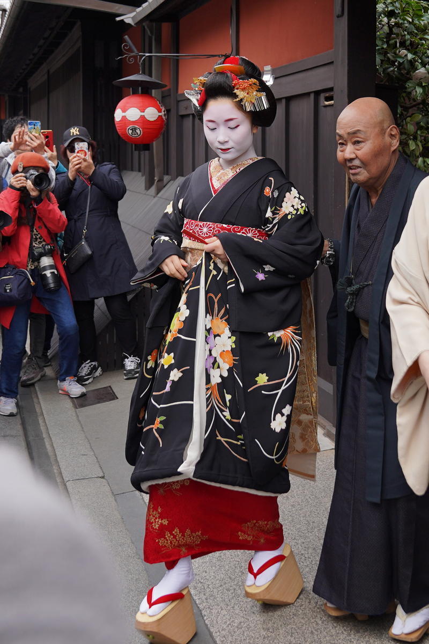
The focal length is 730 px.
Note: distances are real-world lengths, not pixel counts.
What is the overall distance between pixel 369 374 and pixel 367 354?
0.09m

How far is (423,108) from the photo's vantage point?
523 centimetres

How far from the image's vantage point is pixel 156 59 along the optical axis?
819 centimetres

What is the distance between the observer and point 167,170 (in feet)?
29.2

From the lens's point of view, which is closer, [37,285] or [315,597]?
[315,597]

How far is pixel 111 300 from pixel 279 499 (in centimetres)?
295

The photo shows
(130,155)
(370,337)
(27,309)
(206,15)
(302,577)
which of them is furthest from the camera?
(130,155)

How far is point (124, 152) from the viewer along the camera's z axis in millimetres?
10805

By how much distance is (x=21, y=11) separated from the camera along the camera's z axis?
9445 millimetres

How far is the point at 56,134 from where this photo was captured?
14.1 m

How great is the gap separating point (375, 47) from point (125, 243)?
2.89 metres

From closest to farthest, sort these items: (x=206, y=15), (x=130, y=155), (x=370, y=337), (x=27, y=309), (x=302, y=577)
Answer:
(x=370, y=337)
(x=302, y=577)
(x=27, y=309)
(x=206, y=15)
(x=130, y=155)

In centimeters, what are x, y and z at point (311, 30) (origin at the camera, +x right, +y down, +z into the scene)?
(66, -199, 494)

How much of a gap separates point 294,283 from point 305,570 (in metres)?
1.34

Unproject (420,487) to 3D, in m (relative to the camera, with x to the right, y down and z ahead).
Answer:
(0.72, 0.57, 2.52)

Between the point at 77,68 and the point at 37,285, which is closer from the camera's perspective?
the point at 37,285

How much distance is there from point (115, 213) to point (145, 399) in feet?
11.8

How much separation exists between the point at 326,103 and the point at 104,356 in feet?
10.6

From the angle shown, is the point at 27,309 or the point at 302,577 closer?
the point at 302,577

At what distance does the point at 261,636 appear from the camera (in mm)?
2873

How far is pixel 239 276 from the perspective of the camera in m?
2.85

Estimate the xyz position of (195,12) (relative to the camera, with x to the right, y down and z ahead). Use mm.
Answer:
(-195, -3271, 7660)

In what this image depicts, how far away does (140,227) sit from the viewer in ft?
28.2
